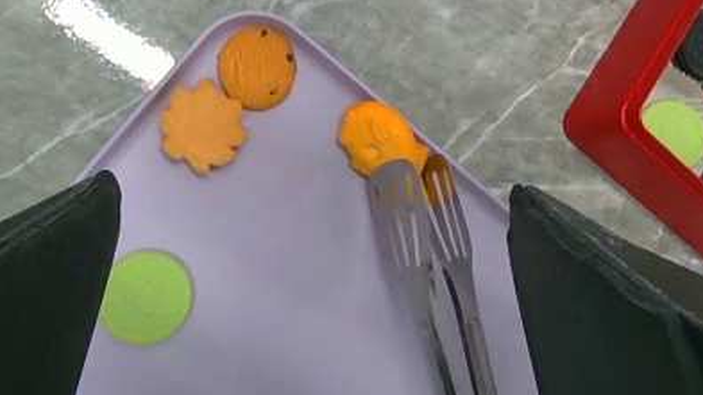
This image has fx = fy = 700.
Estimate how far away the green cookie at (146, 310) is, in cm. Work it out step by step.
Actual size ≈ 4.4 cm
Edge pixels: (146, 251), (146, 344)
Size in the image = 344 - 251 = 93 px
Distance from the camera = focal length * actual size / size in the image = 700 * 4.4 / 93 = 33.1 cm
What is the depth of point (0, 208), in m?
0.33
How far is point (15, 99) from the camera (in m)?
0.34
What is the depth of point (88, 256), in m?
0.13
